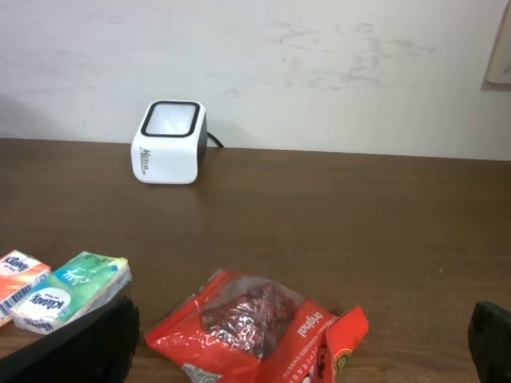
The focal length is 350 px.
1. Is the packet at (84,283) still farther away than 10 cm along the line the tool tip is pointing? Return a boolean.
true
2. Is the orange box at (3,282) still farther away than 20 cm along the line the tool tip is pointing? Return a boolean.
false
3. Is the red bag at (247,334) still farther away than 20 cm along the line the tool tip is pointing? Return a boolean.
false
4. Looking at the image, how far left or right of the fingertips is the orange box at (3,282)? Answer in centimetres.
left: 24.7 cm
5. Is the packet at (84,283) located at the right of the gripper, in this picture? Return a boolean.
false
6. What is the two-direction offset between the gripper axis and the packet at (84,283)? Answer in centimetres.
left: 18.3 cm, then down: 11.9 cm
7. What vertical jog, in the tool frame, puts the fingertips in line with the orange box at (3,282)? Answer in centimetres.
down: 11.5 cm
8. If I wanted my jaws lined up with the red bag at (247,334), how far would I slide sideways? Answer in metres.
left: 0.040 m
